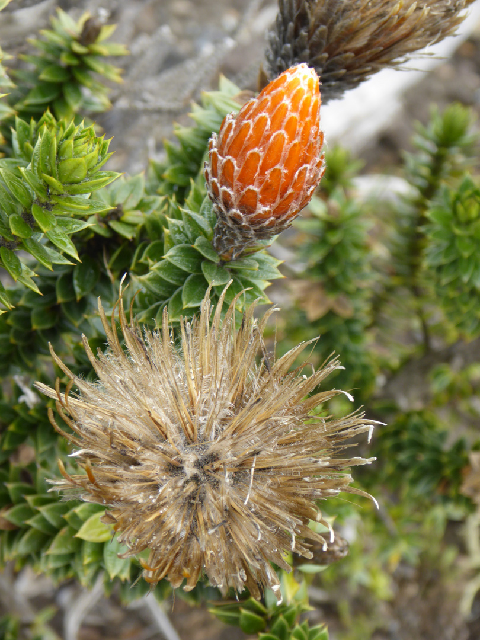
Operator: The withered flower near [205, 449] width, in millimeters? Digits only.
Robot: 52
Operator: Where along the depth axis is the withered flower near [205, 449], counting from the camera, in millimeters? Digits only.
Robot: 107
